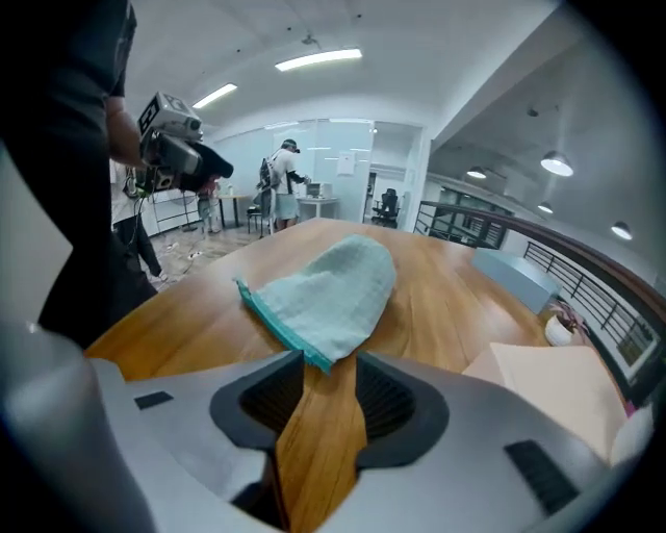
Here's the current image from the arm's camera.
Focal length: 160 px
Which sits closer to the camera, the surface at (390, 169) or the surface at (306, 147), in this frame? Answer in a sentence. The surface at (390, 169) and the surface at (306, 147) differ in depth, and the closer of them is the surface at (306, 147).
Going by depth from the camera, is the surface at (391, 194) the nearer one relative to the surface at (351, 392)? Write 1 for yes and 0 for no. 0
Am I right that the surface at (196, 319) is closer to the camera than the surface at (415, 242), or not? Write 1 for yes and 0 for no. 1
